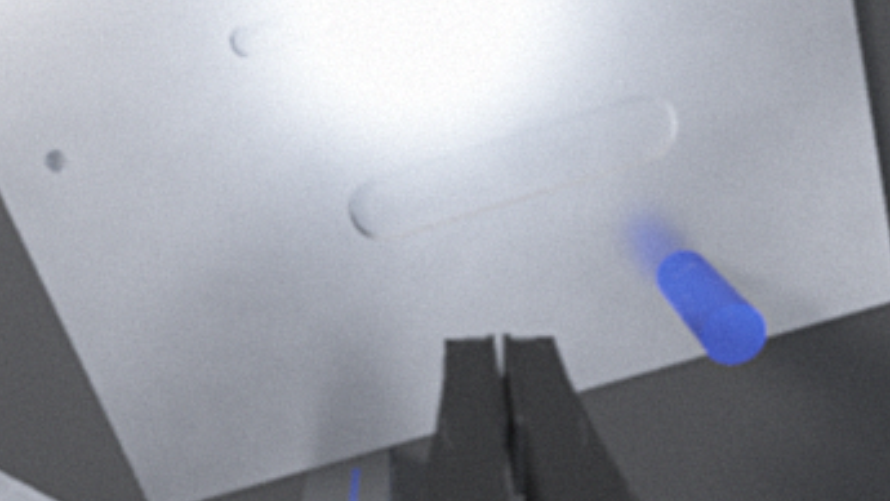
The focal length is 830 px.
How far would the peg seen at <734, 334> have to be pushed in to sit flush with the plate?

3 centimetres

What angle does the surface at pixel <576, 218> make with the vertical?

90°

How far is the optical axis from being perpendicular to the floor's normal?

70°

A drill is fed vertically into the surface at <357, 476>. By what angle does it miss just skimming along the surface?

0°

